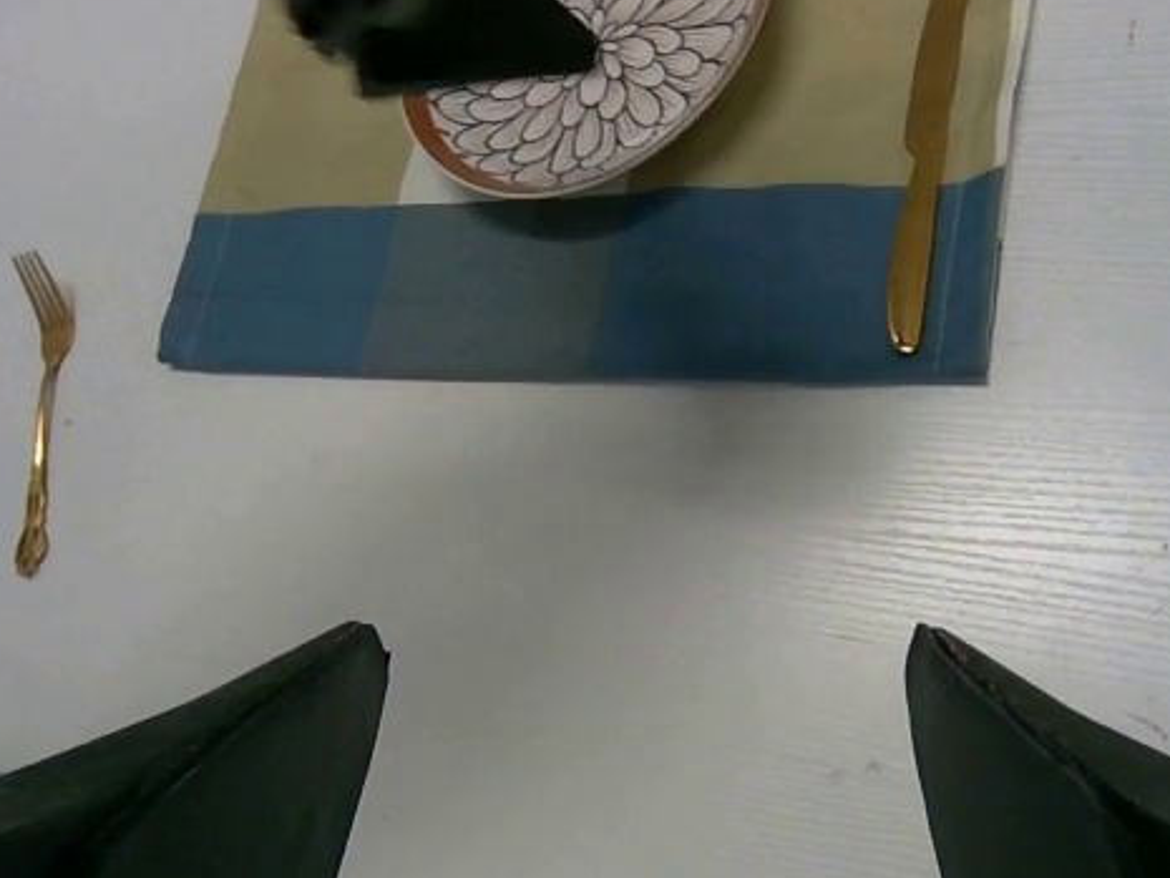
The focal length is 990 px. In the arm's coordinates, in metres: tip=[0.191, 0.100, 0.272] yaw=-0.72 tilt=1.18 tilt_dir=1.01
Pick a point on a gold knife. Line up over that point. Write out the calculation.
Gold knife: pixel (949, 1)
Spot straight below the gripper: (909, 747)
Offset right in the picture ≈ 0.038 m
Offset up in the picture ≈ 0.335 m
Picture right, in the arm's axes = (cos(yaw), sin(yaw)) = (cos(-0.72), sin(-0.72)) = (0.752, -0.659)
Picture up, in the arm's axes = (-sin(yaw), cos(yaw)) = (0.659, 0.752)
Move = offset right × picture right + offset up × picture up = 0.038 × (0.752, -0.659) + 0.335 × (0.659, 0.752) = (0.249, 0.227) m
Target = tip + move = (0.191, 0.100) + (0.249, 0.227) = (0.440, 0.327) m
Distance to move = √(0.249² + 0.227²) = 0.337 m
Lined up to begin with (within 0.02 m)? 0.337 ≥ 0.02, so no
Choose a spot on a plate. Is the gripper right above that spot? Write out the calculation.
Plate: pixel (559, 134)
Spot straight below the gripper: (909, 747)
Offset right in the picture ≈ -0.160 m
Offset up in the picture ≈ 0.309 m
Picture right, in the arm's axes = (cos(yaw), sin(yaw)) = (cos(-0.72), sin(-0.72)) = (0.752, -0.659)
Picture up, in the arm's axes = (-sin(yaw), cos(yaw)) = (0.659, 0.752)
Move = offset right × picture right + offset up × picture up = -0.160 × (0.752, -0.659) + 0.309 × (0.659, 0.752) = (0.083, 0.338) m
Target = tip + move = (0.191, 0.100) + (0.083, 0.338) = (0.274, 0.438) m
Distance to move = √(0.083² + 0.338²) = 0.348 m
Lined up (within 0.02 m)? 0.348 ≥ 0.02, so no
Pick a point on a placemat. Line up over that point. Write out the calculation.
Placemat: pixel (730, 260)
Spot straight below the gripper: (909, 747)
Offset right in the picture ≈ -0.070 m
Offset up in the picture ≈ 0.223 m
Picture right, in the arm's axes = (cos(yaw), sin(yaw)) = (cos(-0.72), sin(-0.72)) = (0.752, -0.659)
Picture up, in the arm's axes = (-sin(yaw), cos(yaw)) = (0.659, 0.752)
Move = offset right × picture right + offset up × picture up = -0.070 × (0.752, -0.659) + 0.223 × (0.659, 0.752) = (0.094, 0.214) m
Target = tip + move = (0.191, 0.100) + (0.094, 0.214) = (0.285, 0.314) m
Distance to move = √(0.094² + 0.214²) = 0.234 m
Lined up to begin with (within 0.02 m)? 0.234 ≥ 0.02, so no
